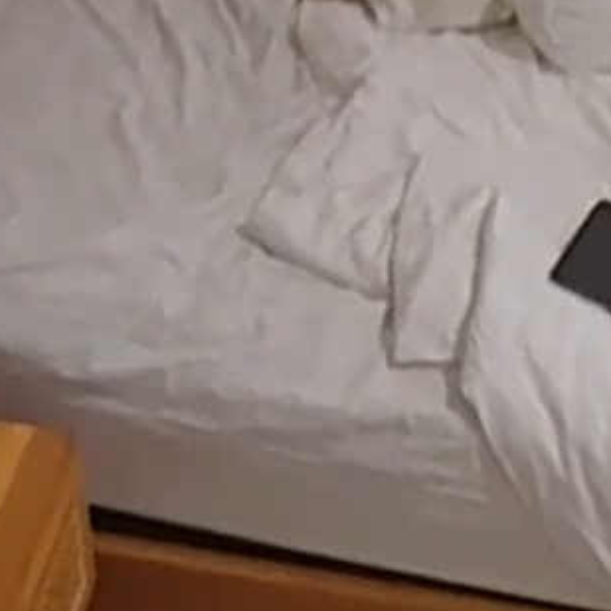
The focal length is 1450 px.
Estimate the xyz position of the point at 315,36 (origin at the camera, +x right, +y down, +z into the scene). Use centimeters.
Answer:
(1.2, -33.6, 182.5)

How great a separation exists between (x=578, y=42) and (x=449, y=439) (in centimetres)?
60.2

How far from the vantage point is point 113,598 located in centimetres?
152.1

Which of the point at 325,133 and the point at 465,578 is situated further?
the point at 325,133

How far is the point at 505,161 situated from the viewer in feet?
5.477

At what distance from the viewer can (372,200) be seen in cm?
153.1

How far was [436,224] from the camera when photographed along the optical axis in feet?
4.833

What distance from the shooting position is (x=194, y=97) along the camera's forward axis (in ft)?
5.738

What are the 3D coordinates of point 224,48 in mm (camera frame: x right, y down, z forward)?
(-101, -318, 1794)

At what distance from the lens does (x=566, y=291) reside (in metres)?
1.455

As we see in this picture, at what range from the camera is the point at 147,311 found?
141.4 cm

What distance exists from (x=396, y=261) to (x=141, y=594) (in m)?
0.441

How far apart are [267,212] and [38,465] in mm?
425

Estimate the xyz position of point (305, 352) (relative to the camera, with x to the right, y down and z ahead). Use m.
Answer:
(-0.001, 0.046, 1.404)

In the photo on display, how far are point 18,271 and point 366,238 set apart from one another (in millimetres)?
352

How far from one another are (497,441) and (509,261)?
0.645ft

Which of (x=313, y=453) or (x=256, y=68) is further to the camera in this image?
(x=256, y=68)

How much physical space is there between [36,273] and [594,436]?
544mm

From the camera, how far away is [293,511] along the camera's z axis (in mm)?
1470

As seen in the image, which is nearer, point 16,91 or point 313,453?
point 313,453

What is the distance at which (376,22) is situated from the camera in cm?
181.9
